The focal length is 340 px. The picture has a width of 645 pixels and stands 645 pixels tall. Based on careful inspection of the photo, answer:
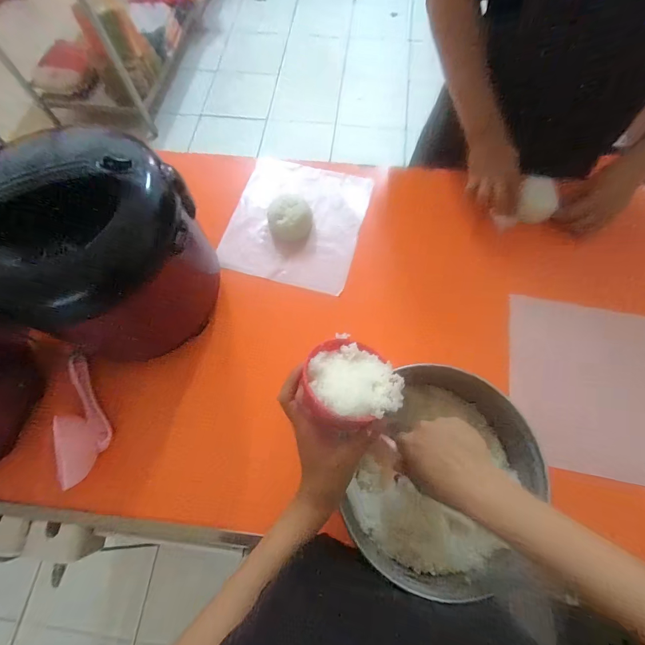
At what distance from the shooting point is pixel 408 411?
1.550ft

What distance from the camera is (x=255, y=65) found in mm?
2029

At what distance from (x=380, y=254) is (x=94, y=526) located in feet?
2.065

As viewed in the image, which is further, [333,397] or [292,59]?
[292,59]

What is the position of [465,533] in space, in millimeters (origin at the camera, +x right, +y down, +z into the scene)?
(166, 246, 395)

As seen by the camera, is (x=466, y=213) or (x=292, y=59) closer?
(x=466, y=213)

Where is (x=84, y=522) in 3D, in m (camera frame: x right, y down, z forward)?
(-0.338, 0.284, 0.481)

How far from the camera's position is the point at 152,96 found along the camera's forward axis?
1.767 meters

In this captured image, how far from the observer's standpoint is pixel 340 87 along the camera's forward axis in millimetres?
1970

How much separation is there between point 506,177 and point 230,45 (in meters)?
2.246

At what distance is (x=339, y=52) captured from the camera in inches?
81.07

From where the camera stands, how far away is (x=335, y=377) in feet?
1.059

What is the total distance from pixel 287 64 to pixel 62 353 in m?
2.224

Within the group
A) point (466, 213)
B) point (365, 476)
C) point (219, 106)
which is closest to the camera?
point (365, 476)

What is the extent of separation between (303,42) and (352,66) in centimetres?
40.8

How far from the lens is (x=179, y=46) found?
6.032 feet

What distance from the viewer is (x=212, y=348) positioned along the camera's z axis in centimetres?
56.6

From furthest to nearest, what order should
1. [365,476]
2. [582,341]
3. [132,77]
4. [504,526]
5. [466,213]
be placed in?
[132,77] > [466,213] > [582,341] > [365,476] > [504,526]

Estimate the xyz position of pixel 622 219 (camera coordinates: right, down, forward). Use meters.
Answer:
(0.502, -0.172, 0.566)

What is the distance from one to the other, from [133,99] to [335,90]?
108.5 cm

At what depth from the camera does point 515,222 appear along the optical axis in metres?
0.607

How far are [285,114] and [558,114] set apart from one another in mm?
1682

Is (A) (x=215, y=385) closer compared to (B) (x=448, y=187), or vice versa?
(A) (x=215, y=385)
